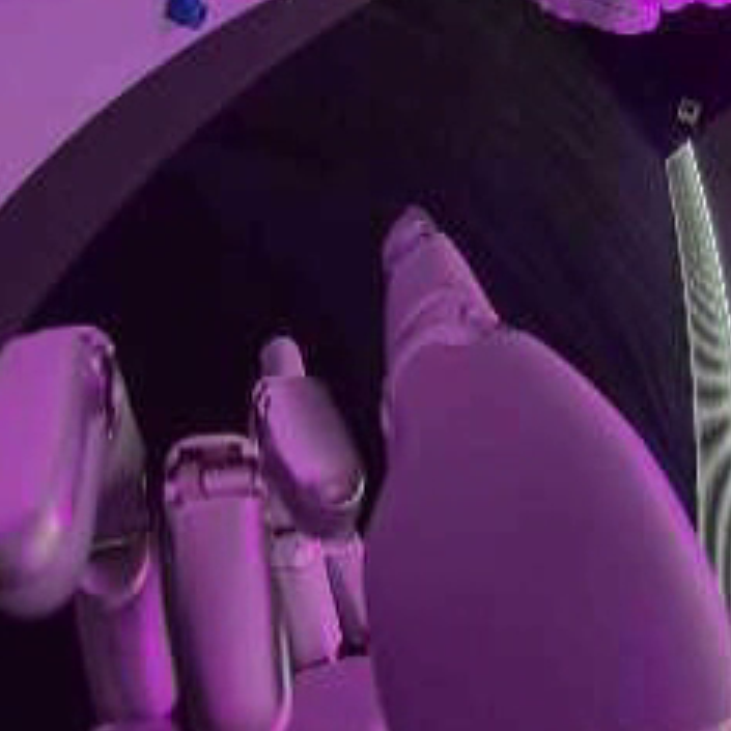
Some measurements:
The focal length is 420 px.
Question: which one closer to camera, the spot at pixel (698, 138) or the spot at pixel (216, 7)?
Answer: spot at pixel (216, 7)

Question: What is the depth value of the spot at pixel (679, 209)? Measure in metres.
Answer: 1.84

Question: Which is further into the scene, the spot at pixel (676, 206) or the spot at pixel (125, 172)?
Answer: spot at pixel (676, 206)

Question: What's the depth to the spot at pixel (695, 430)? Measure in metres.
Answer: 1.24

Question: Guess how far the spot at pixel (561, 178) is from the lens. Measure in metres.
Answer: 1.36

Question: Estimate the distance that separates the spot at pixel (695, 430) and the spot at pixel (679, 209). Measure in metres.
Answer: 1.17

